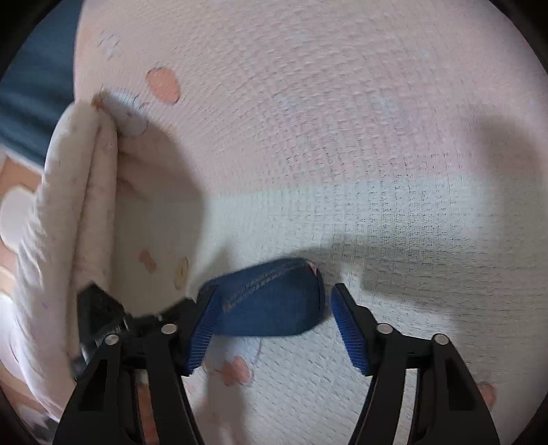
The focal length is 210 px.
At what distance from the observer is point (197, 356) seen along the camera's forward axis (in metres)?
0.072

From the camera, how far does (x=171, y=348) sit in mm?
63

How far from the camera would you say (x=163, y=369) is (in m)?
0.050

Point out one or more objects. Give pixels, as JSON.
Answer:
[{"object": "cloth", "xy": [69, 212]}, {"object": "denim", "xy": [271, 301]}]

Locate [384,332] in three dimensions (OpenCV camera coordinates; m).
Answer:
(0.044, 0.041, 0.068)

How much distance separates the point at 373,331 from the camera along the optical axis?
7.1 cm

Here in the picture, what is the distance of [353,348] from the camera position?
7.4 cm

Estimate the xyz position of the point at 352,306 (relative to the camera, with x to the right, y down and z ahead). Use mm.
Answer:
(37, 35, 88)

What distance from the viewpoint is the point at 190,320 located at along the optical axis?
8.0cm

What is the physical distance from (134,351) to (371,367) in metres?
0.089

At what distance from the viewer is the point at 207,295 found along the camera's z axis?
99 mm

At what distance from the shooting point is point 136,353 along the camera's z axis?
58mm

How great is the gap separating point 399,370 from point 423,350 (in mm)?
20
